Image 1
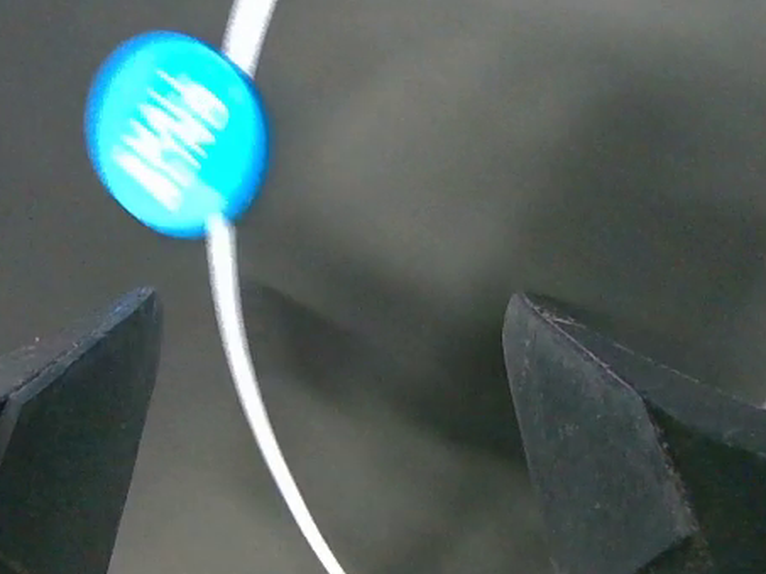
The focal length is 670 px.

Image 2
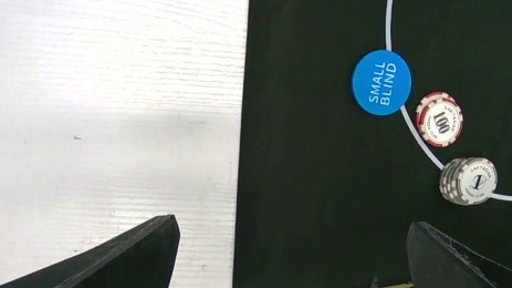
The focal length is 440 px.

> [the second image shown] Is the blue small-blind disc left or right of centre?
Right
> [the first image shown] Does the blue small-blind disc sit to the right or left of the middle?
Left
